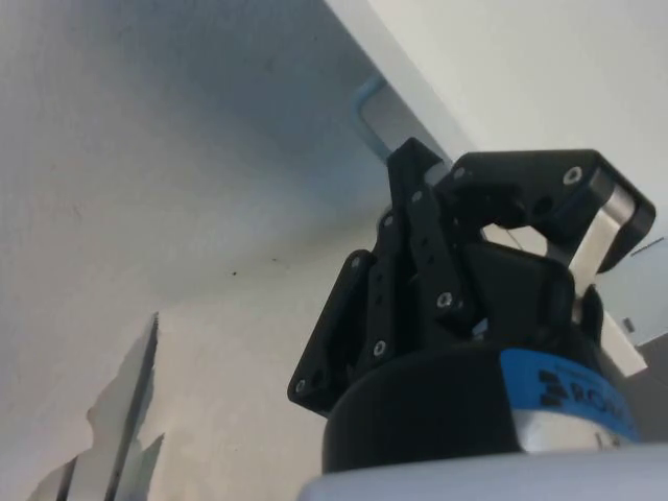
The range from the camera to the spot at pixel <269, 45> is 44.9cm.
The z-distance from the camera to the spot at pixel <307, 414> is 58.7cm.
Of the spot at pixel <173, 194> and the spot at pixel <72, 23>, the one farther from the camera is the spot at pixel <173, 194>.
